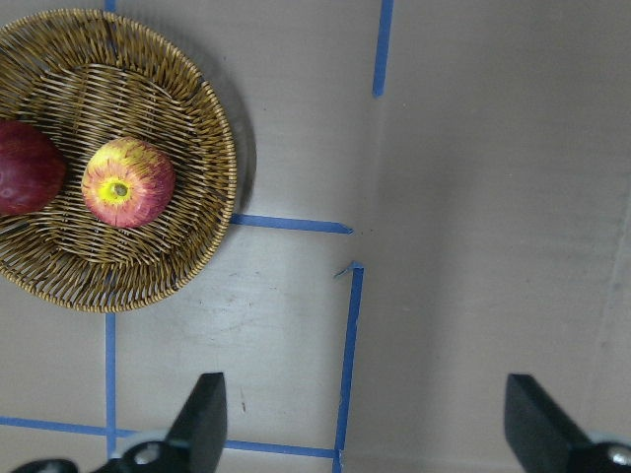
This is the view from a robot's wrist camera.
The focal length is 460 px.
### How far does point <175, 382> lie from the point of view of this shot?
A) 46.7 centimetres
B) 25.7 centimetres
A)

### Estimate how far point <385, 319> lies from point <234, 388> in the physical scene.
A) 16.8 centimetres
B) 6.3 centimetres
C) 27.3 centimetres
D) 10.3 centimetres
A)

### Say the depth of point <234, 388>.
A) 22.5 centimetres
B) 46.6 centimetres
B)

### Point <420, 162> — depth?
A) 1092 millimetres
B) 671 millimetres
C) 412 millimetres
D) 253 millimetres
C)

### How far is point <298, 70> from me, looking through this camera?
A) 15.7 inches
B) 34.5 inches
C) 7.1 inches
A)

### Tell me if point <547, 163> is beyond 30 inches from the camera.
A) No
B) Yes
A)

